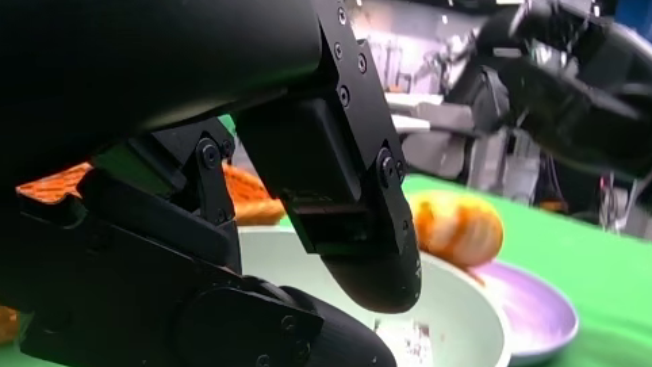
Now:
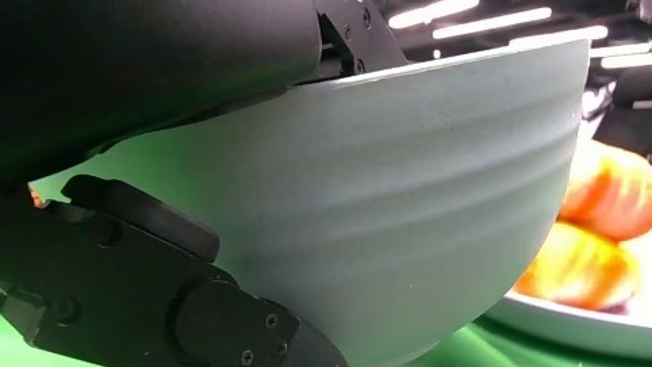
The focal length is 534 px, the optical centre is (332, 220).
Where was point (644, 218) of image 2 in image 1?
[491, 249]
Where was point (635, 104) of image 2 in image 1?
[494, 51]
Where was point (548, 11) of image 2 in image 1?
out of view
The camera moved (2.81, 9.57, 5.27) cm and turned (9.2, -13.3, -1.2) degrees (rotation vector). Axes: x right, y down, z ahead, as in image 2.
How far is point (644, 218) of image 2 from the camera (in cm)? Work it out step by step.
Same point in image 1: (491, 249)
Lens distortion: small
Without the rotation = (491, 249) rotated by (-9.2, 13.3, 1.2) degrees = (643, 350)
Disparity in y = 350 - 218 = 132 px
Pixels from centre = 350 - 220 = 130 px
Depth = (focal length * move down - pixels from centre * move ahead) / disparity = (534 * 9.57 - 130 * 5.27) / 132 = (5110.38 - 685.1) / 132 = 4425.28 / 132 = 33.5 cm
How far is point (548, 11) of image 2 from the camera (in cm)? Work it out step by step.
Same point in image 1: out of view, so can't triangulate
Estimated depth: about 512.4 cm
